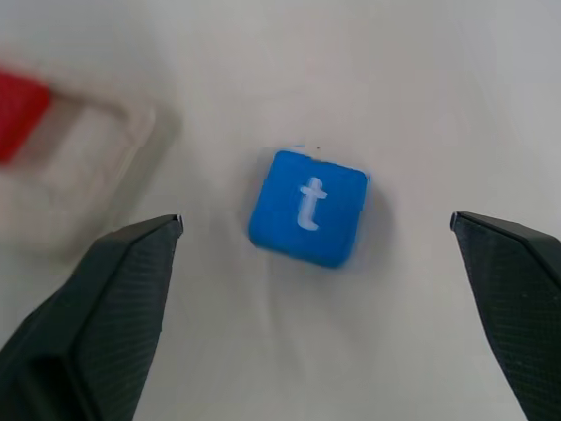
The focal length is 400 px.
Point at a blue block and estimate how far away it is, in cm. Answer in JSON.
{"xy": [310, 202], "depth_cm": 11.9}
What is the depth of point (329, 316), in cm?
12.1
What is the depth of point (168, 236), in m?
0.094
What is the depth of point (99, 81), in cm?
13.8
